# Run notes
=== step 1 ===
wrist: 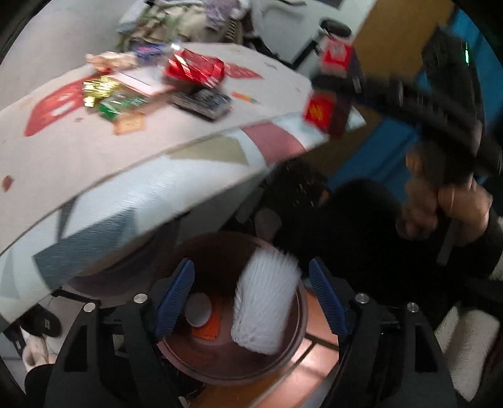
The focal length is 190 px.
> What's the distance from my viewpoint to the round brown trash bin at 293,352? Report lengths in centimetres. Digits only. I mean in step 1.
23.2
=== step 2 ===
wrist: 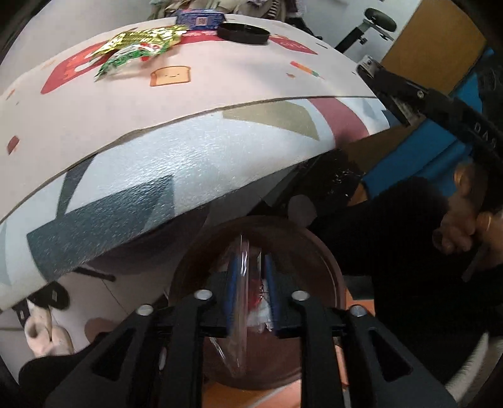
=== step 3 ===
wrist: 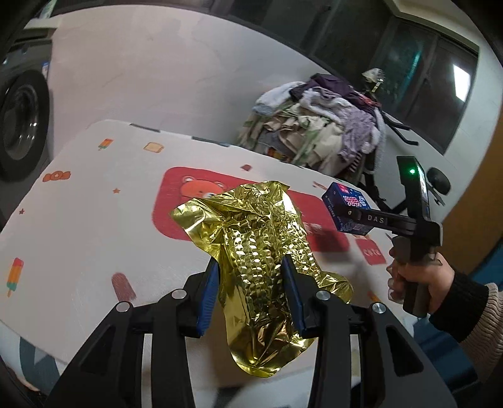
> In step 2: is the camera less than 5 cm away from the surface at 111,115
no
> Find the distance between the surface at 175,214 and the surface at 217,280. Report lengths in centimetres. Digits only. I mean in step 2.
4.5
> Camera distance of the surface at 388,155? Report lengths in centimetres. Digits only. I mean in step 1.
64.2
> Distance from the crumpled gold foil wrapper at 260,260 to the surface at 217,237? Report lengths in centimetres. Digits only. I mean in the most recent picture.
3.3
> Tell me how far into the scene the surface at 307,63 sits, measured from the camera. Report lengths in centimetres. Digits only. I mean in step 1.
105.5
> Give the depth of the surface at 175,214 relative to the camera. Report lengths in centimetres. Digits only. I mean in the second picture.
10.7
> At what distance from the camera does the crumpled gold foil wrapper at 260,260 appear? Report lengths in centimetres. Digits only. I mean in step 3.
12.2
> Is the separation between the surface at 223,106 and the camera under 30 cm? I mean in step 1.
yes
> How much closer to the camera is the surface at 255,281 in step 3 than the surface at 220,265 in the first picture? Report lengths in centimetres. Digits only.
27.9
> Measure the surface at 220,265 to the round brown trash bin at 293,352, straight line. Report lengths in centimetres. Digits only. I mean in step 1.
22.9
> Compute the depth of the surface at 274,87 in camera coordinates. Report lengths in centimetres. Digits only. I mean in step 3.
103.9
